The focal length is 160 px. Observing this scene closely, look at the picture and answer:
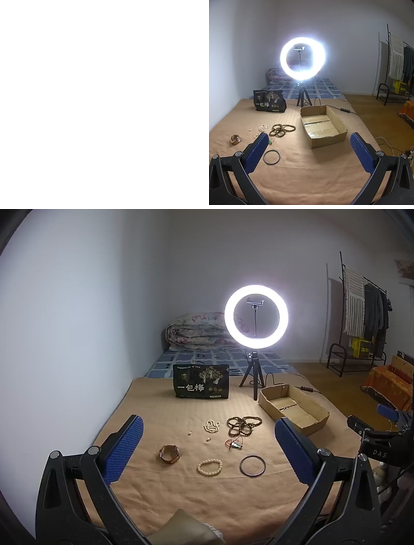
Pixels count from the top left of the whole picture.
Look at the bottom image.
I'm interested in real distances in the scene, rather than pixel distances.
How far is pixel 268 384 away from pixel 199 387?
36.8 centimetres

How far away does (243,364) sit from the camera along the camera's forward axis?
43.39 inches

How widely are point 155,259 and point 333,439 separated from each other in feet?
5.132

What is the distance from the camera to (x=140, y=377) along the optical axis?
898 mm

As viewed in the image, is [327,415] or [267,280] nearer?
[327,415]

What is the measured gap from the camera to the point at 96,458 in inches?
2.38

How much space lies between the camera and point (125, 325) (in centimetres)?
69.5

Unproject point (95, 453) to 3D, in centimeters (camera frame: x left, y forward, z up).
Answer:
(6.3, 6.4, -4.5)

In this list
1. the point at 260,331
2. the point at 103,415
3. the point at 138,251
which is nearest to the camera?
the point at 103,415

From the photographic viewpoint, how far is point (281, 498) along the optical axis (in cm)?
25.2

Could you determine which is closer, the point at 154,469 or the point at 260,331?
the point at 154,469

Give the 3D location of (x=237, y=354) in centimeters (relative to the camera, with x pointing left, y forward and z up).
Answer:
(-25.3, 131.9, 15.2)

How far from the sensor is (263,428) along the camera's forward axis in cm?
48.5

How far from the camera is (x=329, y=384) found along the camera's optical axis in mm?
1405

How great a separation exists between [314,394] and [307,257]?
200.9cm

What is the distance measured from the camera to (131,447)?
0.301ft

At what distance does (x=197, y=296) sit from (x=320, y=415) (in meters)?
1.659
